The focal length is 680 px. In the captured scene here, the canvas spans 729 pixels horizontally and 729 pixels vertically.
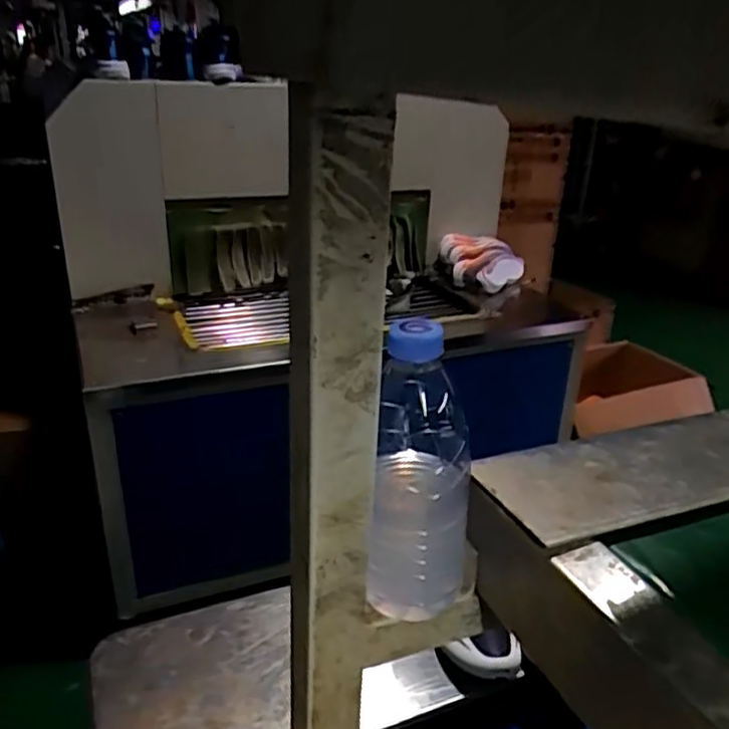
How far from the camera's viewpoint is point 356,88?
0.293 metres

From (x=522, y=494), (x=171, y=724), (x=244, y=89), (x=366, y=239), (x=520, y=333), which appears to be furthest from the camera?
(x=520, y=333)

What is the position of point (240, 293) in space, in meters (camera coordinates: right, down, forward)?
(-0.334, -0.190, 1.830)

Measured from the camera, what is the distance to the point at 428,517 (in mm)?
408

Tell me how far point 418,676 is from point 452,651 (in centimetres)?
5.3

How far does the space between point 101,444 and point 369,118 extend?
132.6cm

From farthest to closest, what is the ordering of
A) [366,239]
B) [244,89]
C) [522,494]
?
[244,89] > [522,494] > [366,239]

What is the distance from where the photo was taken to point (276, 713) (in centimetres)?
71.2

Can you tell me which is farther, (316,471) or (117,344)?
(117,344)

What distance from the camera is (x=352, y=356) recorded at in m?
0.350

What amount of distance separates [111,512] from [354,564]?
50.76 inches

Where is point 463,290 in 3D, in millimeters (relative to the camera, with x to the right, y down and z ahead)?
(274, -205, 1885)

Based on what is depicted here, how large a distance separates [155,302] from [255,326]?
0.276 meters

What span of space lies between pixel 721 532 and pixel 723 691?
121 millimetres

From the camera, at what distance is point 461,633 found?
474 millimetres

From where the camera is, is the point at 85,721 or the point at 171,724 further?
the point at 85,721

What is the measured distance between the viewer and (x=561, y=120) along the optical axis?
89.83 inches

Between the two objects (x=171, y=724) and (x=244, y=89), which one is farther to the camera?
(x=244, y=89)

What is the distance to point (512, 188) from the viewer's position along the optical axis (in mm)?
2407

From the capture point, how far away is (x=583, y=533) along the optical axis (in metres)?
0.392

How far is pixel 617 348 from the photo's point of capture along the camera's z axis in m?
2.376

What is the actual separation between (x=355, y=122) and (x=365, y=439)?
0.545 ft

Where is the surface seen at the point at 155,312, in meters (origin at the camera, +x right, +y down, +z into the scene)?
(-0.525, -0.130, 1.705)
